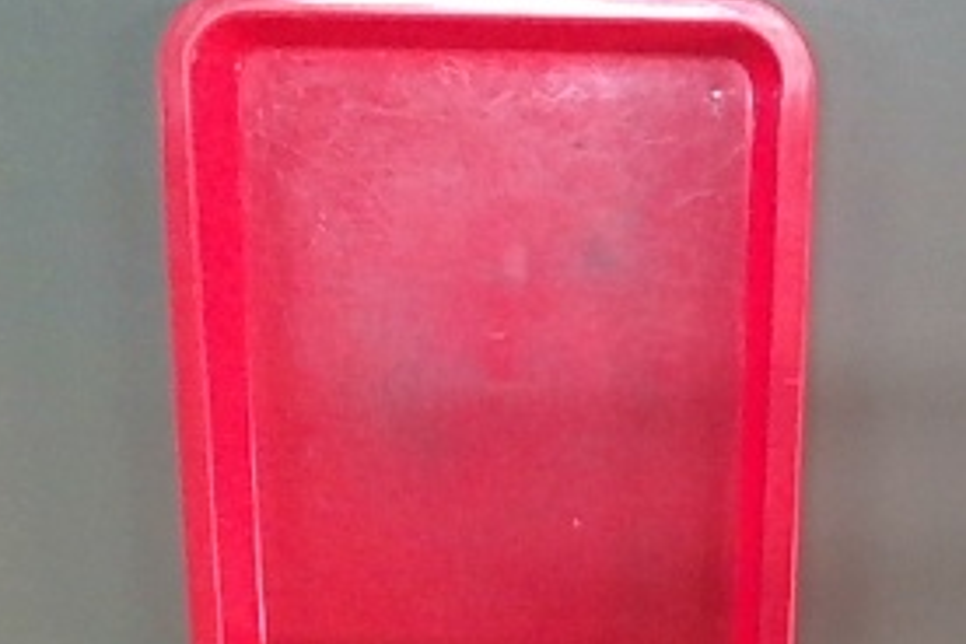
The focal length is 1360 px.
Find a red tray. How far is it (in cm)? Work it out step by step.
Pixel: (488, 232)
Edge pixels: (176, 366), (799, 381)
Size in pixels = sqrt((799 - 176)^2 + (381 - 366)^2) = 623 px
Actual size: about 26.3 cm
Distance from the camera = focal length * actual size / size in pixels = 1360 * 26.3 / 623 = 57.4 cm
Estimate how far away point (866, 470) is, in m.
0.606
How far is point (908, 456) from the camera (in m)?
0.604
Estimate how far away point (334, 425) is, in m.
0.602
